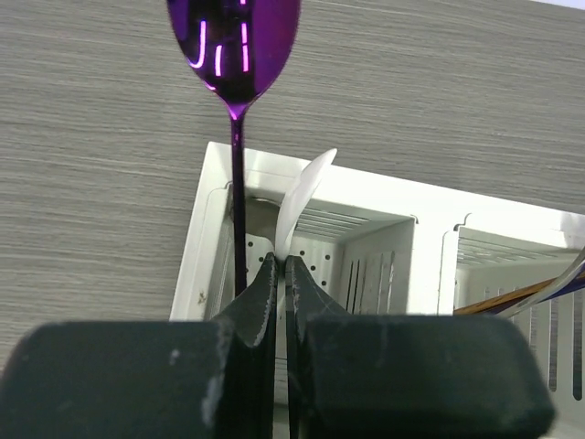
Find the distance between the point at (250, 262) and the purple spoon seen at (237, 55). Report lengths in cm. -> Roughly 16.2 centimetres
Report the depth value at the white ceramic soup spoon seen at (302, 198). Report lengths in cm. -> Roughly 12.7 centimetres
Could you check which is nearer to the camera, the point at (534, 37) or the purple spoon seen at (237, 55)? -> The purple spoon seen at (237, 55)
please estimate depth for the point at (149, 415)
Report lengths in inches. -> Roughly 1.1 inches
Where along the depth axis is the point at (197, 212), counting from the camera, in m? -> Roughly 0.130 metres
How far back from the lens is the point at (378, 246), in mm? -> Roughly 176 millimetres
